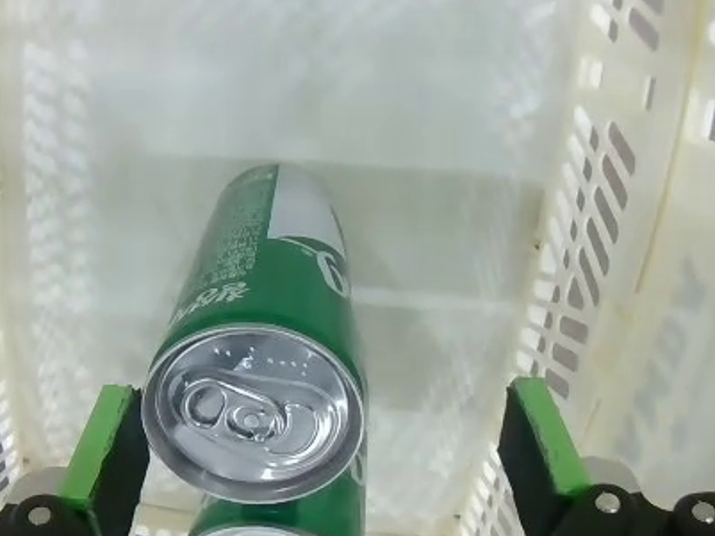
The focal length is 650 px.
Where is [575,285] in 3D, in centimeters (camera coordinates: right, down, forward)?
(8.0, 0.7, 22.9)

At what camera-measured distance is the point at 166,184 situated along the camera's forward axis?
25.6 cm

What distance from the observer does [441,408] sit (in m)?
0.303

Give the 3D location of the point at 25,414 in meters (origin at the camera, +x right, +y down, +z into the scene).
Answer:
(-0.169, 0.078, 0.298)

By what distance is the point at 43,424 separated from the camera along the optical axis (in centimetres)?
30.3

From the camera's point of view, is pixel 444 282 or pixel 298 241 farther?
pixel 444 282

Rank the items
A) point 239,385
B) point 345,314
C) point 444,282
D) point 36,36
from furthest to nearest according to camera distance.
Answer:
1. point 444,282
2. point 36,36
3. point 345,314
4. point 239,385

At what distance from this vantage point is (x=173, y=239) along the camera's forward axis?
0.873ft

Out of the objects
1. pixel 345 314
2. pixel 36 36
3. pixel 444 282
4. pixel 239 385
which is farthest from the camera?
pixel 444 282

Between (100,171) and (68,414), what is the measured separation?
0.432 feet

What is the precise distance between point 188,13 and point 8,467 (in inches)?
9.32

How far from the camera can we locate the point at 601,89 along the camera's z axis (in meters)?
0.214

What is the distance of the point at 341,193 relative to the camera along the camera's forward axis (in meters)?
0.260

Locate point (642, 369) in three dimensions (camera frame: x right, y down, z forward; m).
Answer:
(0.082, 0.030, 0.173)

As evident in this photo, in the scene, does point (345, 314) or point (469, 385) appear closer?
point (345, 314)

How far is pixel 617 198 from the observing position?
200 mm

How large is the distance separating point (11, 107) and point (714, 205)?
254 millimetres

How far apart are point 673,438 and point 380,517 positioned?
211 mm

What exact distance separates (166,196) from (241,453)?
141 mm

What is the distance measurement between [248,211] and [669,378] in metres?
0.138

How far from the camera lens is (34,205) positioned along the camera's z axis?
0.255 m

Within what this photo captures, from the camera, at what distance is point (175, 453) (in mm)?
149

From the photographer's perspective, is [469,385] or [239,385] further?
[469,385]
